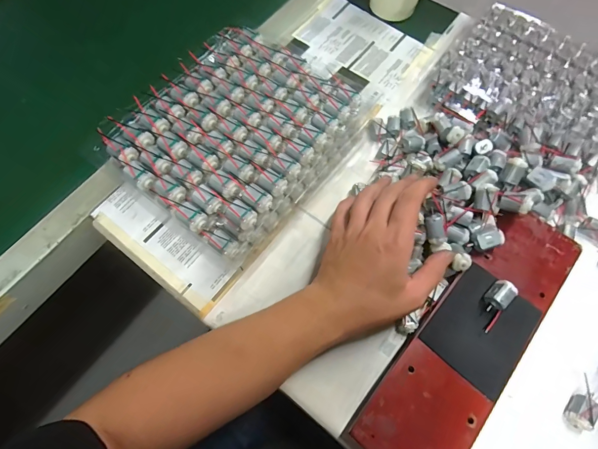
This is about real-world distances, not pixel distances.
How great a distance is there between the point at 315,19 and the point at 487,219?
38.9 centimetres

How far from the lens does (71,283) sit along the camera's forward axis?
93.3 cm

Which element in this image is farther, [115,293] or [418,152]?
[115,293]

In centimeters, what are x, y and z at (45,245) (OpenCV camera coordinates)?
(-28.3, 2.3, 36.6)

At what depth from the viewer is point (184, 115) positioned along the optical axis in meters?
0.35

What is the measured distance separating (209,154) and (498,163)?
0.32 meters

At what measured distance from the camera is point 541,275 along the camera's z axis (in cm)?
32.9

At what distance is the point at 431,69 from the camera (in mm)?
460

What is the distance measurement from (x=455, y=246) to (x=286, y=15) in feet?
1.37

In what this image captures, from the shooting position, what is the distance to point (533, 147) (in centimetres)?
37.1

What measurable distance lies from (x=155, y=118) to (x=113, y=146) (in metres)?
0.05

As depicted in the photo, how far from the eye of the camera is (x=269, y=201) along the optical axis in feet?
1.02

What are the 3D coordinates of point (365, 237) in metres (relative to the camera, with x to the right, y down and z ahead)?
(0.059, 0.011, 0.289)

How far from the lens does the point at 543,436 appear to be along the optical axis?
30.6cm

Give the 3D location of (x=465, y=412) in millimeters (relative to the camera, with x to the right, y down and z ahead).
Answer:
(143, 160, 279)

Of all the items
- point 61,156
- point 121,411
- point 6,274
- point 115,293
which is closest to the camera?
point 121,411

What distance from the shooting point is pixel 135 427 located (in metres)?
0.26

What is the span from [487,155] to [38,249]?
0.51 meters

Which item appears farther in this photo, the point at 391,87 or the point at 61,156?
the point at 61,156

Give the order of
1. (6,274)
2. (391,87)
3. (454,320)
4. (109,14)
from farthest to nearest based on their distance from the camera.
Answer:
(109,14), (391,87), (6,274), (454,320)

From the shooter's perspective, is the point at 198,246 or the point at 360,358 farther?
the point at 198,246

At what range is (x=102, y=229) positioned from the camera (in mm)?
370

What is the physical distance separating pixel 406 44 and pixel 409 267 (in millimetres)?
359
